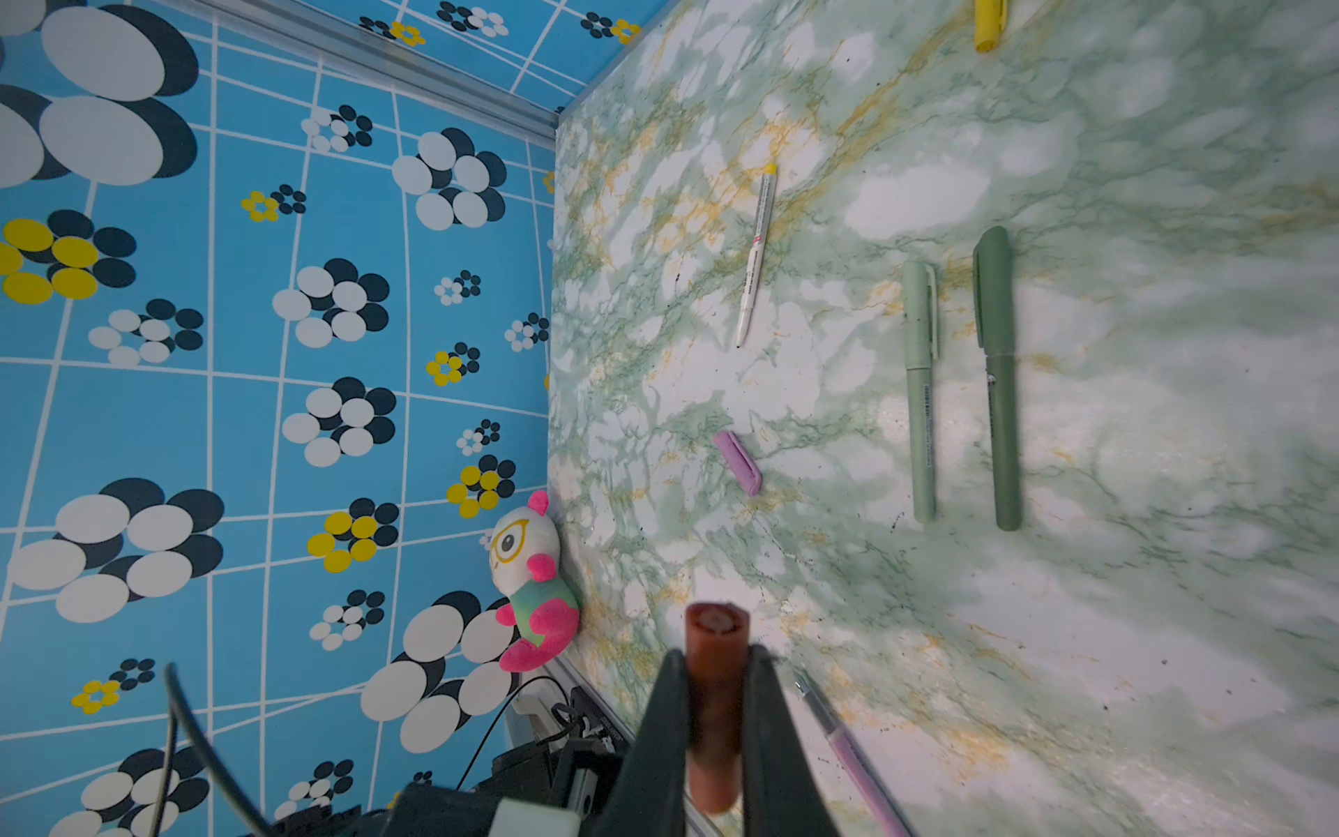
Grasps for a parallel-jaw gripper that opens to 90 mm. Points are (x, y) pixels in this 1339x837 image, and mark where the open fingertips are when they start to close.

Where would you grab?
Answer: [[971, 382], [1045, 375]]

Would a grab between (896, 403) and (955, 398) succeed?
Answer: Yes

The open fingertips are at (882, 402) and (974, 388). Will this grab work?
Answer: Yes

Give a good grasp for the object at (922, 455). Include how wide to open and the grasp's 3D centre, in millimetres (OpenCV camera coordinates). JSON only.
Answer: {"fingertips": [[897, 393], [954, 391]], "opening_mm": 32, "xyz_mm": [121, -7, 262]}

